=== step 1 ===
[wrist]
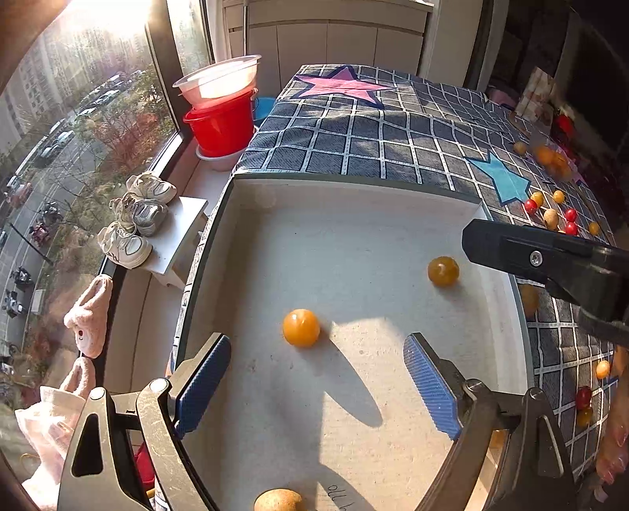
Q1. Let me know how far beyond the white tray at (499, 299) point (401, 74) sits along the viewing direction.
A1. Close to 26.2 cm.

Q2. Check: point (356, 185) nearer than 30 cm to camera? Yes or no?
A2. yes

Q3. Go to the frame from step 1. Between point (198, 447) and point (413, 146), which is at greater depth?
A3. Point (413, 146) is the more distant one.

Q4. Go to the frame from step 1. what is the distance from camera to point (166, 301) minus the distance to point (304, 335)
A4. by 59.5 cm

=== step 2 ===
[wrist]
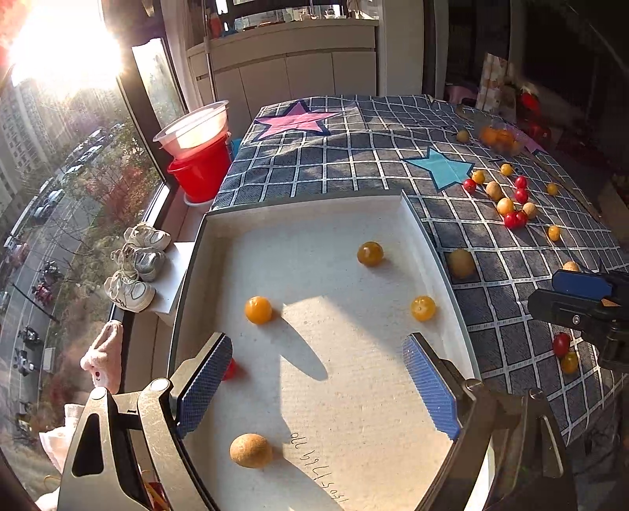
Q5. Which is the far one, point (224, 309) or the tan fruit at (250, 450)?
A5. Farther: point (224, 309)

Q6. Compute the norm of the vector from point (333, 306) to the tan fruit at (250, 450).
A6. The distance is about 12.6 cm.

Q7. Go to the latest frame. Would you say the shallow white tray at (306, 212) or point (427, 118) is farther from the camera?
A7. It would be point (427, 118).

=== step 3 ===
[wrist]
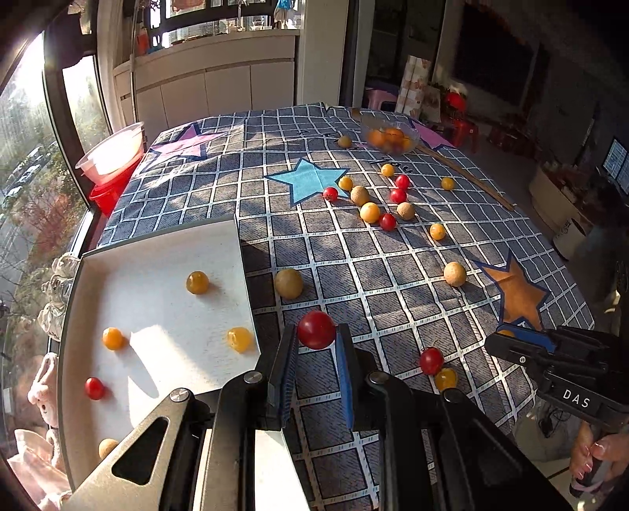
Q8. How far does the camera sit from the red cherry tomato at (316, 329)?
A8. The camera is 11.6 cm from the red cherry tomato at (316, 329).

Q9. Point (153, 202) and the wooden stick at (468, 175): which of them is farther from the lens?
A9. That's the wooden stick at (468, 175).

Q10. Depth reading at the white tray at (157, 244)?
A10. The depth is 22.3 cm.

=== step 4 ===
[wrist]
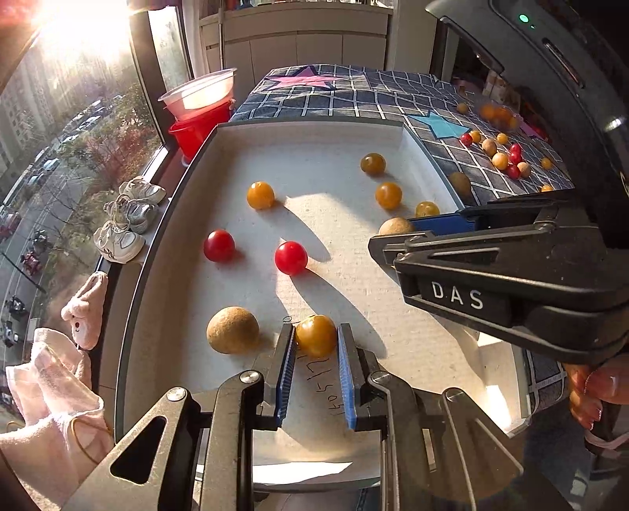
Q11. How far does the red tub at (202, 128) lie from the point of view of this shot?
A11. Estimated at 87.2 cm.

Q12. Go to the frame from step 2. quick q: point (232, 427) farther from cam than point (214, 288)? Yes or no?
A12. no

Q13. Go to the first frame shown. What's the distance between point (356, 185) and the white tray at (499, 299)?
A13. About 13.8 cm.

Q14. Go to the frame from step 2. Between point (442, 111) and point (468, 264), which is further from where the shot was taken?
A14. Point (442, 111) is farther.

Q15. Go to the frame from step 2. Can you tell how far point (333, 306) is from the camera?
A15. About 19.4 cm.

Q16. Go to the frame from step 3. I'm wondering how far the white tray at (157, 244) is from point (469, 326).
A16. Roughly 34.2 cm.

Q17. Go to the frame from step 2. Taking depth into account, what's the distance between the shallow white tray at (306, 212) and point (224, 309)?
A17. ~12.3 cm

